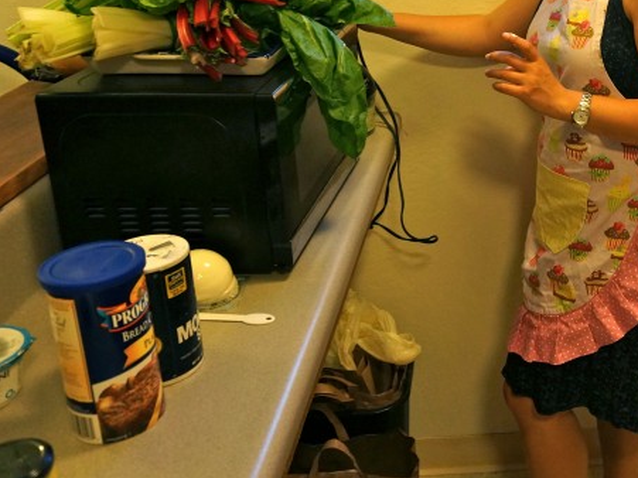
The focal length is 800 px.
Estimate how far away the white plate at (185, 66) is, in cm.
108.5
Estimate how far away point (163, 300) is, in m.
0.873
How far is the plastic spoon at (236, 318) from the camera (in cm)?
99.1
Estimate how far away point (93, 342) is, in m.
0.772
